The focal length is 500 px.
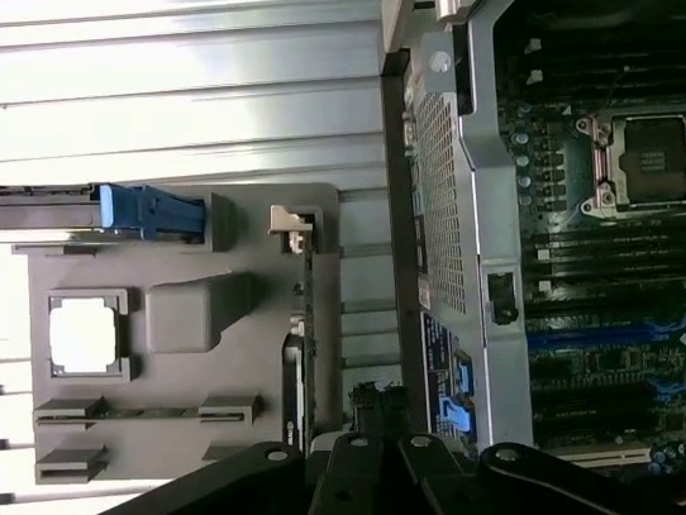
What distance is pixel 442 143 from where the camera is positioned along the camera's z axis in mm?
234

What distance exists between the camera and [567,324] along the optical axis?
334 mm

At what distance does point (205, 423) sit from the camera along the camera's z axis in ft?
1.071

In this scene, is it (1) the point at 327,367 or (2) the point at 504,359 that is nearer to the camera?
(2) the point at 504,359

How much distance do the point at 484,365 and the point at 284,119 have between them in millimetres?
234

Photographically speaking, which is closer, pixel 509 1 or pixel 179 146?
pixel 509 1

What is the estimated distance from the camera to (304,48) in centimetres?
35.0

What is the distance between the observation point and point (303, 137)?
35.2cm

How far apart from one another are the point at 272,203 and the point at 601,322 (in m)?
0.240

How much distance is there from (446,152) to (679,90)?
0.715 feet

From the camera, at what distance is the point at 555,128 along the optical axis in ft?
1.080

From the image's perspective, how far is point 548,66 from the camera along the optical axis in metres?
0.325

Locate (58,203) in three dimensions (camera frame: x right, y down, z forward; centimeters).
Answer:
(-11.4, -2.2, 20.1)

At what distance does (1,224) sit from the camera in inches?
7.94

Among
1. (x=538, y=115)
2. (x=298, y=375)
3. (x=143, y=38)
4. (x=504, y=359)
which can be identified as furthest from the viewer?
(x=143, y=38)

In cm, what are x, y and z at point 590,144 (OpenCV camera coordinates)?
(16.7, -7.6, 33.1)

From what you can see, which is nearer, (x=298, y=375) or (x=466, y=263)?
(x=466, y=263)

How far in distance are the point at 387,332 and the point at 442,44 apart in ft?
0.686

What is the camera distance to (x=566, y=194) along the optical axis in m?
0.332

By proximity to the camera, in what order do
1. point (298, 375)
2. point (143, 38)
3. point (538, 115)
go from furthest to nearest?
point (143, 38)
point (538, 115)
point (298, 375)

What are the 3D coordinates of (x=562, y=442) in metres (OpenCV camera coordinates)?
(0.151, 0.127, 0.337)

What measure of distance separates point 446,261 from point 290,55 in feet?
0.653

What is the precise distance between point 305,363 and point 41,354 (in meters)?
0.205
